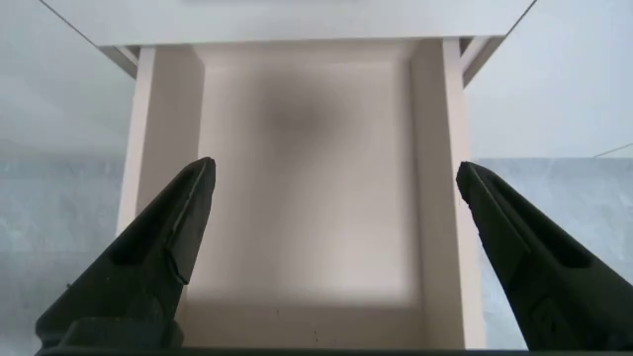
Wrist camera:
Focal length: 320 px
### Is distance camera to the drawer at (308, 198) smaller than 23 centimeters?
No.

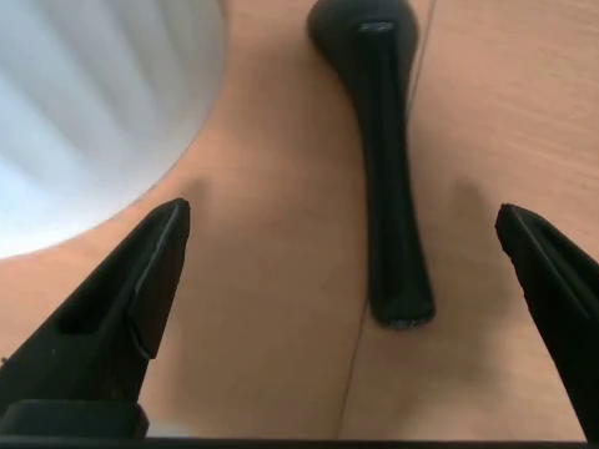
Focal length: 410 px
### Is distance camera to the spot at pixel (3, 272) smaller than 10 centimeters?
No.

